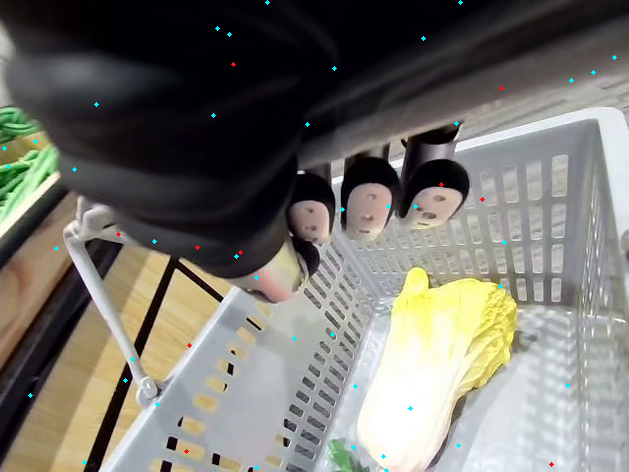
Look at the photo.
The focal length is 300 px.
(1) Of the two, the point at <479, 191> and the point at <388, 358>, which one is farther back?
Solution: The point at <388, 358>.
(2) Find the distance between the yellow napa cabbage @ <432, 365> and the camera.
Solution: Around 27.7 cm.
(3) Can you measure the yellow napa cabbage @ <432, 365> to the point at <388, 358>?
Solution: Around 4.5 cm.
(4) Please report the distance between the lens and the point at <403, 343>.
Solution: Around 30.6 cm.
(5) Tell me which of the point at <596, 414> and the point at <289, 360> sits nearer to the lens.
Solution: The point at <596, 414>.
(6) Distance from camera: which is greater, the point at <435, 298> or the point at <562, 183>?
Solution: The point at <435, 298>.
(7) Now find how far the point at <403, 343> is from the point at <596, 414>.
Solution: Around 14.7 cm.
